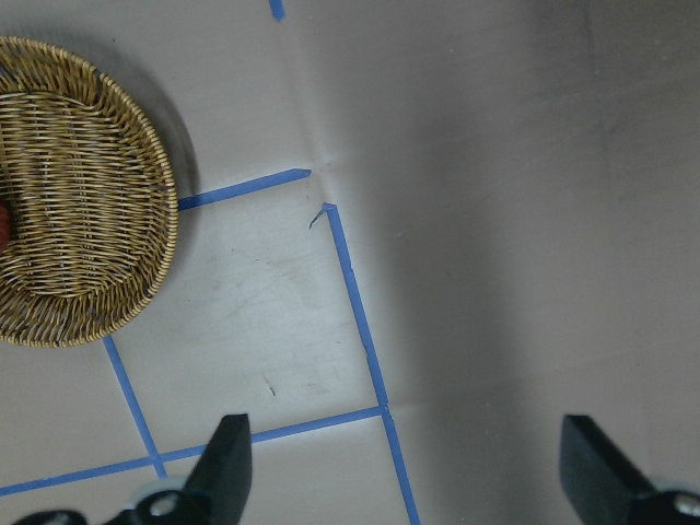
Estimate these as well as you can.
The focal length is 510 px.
camera depth of the spot at pixel column 130, row 481: 53 centimetres
the spot at pixel column 450, row 467 camera depth: 52 centimetres
line length the spot at pixel column 435, row 94 to the spot at pixel column 450, row 467: 36 centimetres
